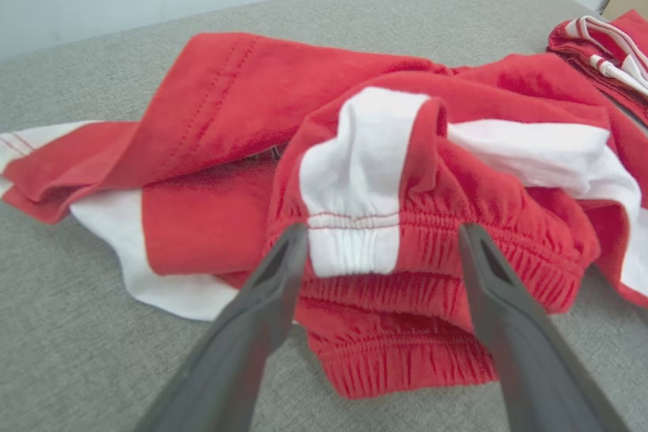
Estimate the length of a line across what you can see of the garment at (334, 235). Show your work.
Actual size ≈ 11.8 cm
Edges: (326, 373), (347, 50)
Size in pixels = √((347 − 326)² + (373 − 50)²) = 324 px
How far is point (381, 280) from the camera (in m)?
0.112
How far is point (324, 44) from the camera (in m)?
0.277
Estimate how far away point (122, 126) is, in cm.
15.9
